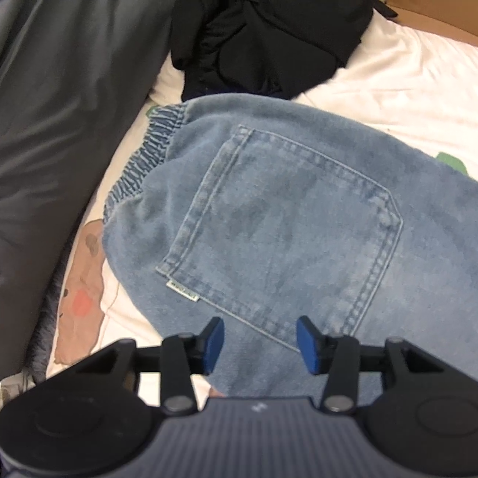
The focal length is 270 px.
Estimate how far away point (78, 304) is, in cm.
28.5
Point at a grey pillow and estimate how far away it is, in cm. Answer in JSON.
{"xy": [60, 77], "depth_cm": 20.8}
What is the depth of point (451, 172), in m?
0.186
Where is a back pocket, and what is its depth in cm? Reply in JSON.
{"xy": [285, 233], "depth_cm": 21.2}
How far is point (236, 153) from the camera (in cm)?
21.3
